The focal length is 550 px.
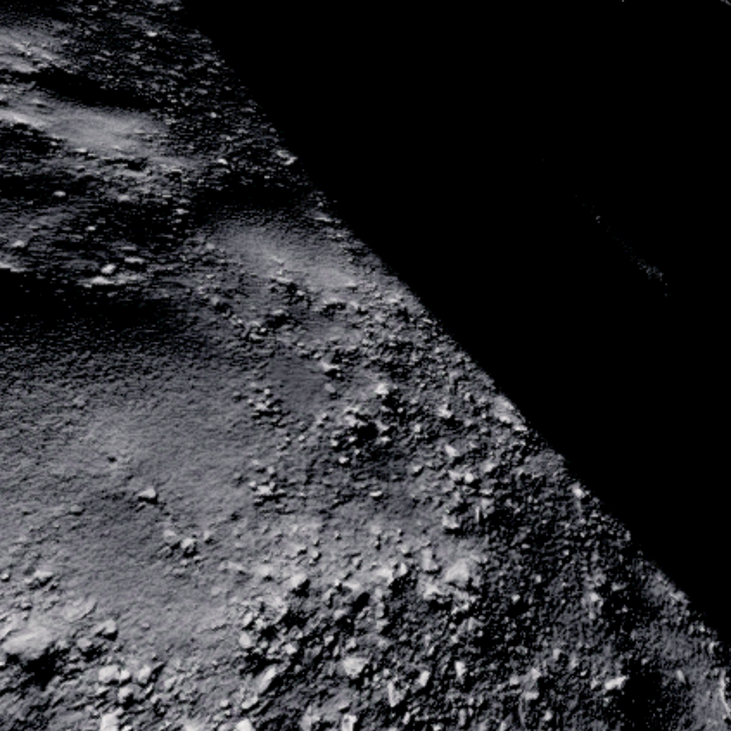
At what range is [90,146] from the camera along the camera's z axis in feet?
9.31

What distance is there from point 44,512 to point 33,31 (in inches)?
128

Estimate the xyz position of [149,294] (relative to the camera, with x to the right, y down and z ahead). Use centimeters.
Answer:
(-92, -31, 233)

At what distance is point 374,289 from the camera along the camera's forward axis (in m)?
3.19

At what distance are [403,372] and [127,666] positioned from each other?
1.73m

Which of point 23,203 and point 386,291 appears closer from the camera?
point 23,203

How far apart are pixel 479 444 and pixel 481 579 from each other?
2.27 feet

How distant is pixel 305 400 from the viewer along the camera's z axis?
7.70 ft

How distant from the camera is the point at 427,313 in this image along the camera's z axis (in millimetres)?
3283

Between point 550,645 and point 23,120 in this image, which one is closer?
point 550,645

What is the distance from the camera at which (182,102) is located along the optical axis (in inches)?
141

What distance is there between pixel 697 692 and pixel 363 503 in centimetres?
158

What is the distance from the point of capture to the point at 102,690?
54.7 inches

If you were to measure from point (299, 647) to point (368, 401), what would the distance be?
1.10 meters

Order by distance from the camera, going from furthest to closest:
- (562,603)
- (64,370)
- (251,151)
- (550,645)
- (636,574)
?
(251,151), (636,574), (562,603), (550,645), (64,370)

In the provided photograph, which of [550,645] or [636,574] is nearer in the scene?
[550,645]

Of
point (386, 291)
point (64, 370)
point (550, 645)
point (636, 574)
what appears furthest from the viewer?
point (386, 291)

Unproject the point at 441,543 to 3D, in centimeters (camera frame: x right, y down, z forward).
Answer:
(29, 68, 219)

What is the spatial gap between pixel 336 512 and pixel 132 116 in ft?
8.77

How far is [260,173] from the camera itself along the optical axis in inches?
137

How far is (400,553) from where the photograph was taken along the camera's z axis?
6.77 ft

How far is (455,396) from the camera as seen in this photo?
2861mm

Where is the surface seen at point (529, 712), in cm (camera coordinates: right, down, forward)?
(55, 115, 191)
